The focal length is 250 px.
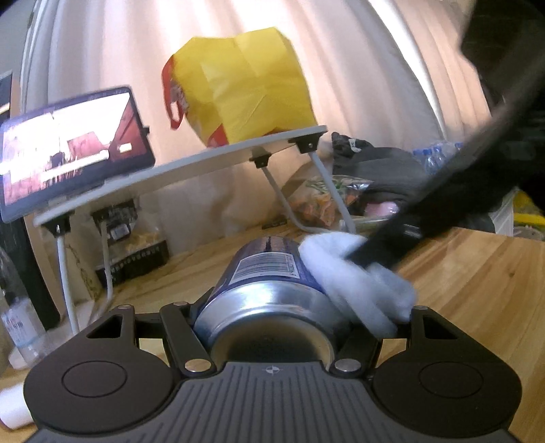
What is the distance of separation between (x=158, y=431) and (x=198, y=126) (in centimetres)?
46.6

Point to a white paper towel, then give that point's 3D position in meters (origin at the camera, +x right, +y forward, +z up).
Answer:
(357,276), at (0.031, 0.089, -0.017)

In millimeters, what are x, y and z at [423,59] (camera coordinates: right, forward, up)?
(784, 926, 891)

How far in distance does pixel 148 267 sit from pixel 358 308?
2.217 ft

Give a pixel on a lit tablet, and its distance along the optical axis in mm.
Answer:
(68, 143), 260 mm

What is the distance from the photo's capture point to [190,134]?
67.1 cm

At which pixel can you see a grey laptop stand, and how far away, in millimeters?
[190,164], 307 millimeters

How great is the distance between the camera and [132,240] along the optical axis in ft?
2.074

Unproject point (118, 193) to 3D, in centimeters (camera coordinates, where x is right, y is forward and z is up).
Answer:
(-21.5, 30.8, 5.2)

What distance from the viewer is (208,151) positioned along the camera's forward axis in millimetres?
306

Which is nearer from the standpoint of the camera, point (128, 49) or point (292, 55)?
point (292, 55)

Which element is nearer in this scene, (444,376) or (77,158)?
(444,376)

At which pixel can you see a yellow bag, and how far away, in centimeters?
(245,85), 34.7 centimeters

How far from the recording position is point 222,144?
37.2cm

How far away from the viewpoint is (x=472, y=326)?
15.8 centimetres

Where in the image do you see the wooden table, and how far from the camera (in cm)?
(477,279), 21.2 cm

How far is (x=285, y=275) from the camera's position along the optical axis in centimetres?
9.4

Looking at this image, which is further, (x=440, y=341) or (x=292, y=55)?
(x=292, y=55)

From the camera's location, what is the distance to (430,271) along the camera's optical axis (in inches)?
10.55

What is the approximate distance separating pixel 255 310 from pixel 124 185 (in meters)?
0.273

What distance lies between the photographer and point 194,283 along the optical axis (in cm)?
46.9
